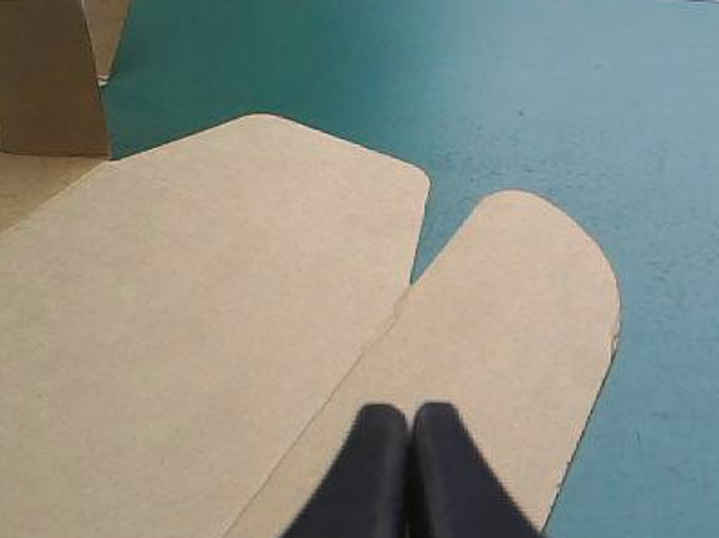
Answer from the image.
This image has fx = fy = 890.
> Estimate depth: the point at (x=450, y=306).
41.0 cm
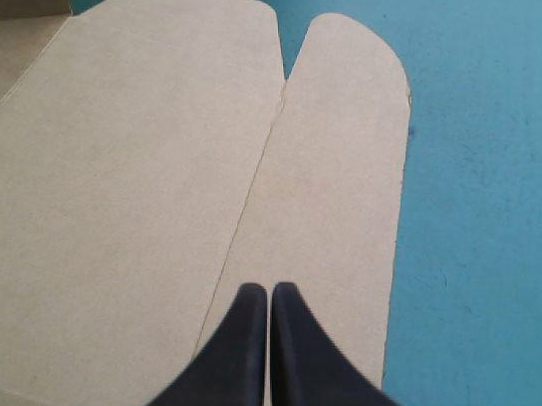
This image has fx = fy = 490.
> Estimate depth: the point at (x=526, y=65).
42.1 cm
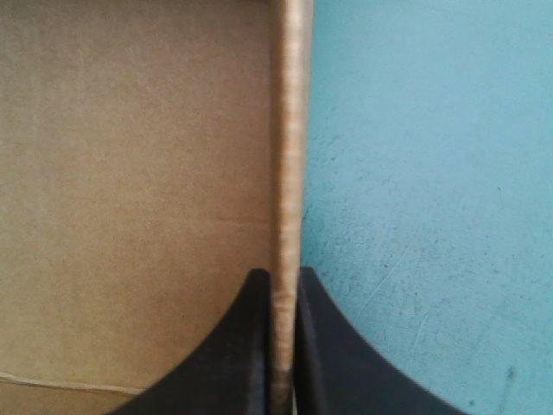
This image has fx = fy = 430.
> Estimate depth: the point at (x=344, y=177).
38.3 cm
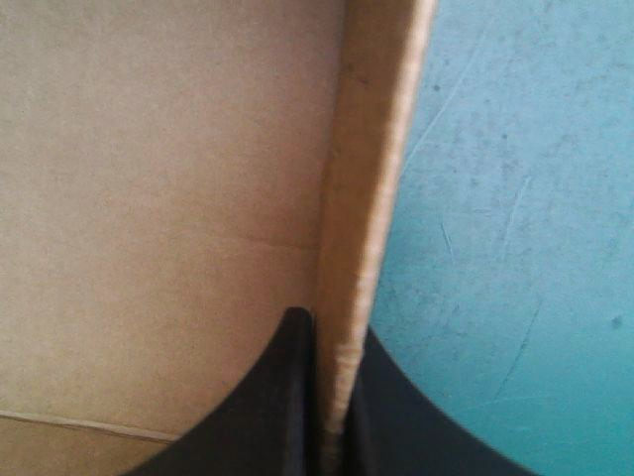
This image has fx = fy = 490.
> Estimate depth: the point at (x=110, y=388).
19.2 cm
